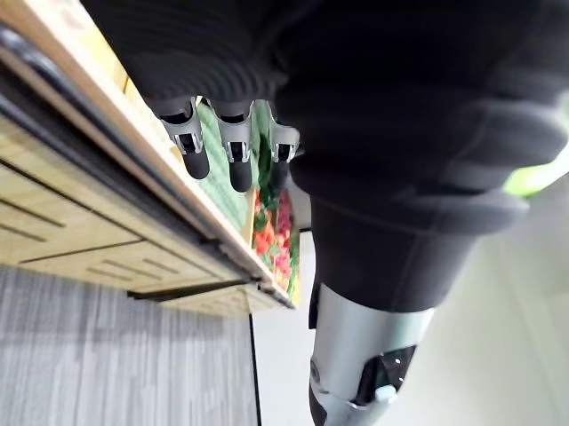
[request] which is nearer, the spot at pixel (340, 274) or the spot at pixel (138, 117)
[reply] the spot at pixel (340, 274)
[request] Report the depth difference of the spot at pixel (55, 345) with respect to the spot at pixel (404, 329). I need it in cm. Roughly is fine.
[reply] 75 cm
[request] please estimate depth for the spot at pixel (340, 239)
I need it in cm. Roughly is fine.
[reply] 6 cm
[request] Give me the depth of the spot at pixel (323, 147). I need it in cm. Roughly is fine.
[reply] 6 cm
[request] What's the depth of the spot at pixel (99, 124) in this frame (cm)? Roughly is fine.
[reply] 27 cm
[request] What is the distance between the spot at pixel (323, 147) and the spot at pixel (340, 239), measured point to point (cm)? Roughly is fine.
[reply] 2 cm
